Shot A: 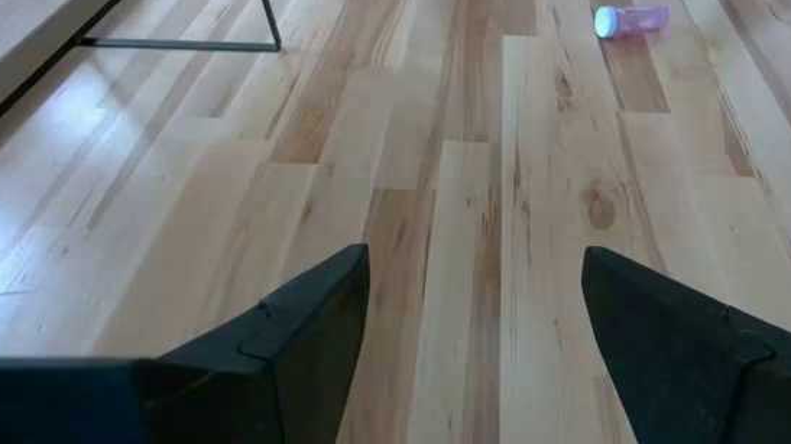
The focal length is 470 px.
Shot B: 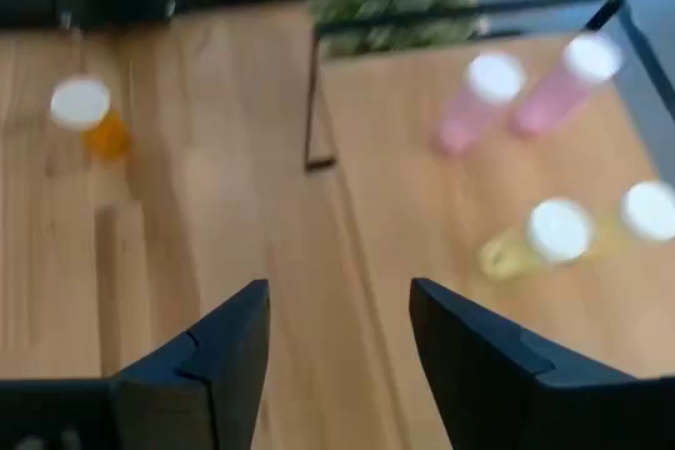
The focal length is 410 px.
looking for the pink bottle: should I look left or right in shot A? right
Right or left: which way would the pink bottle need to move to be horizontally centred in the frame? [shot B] left
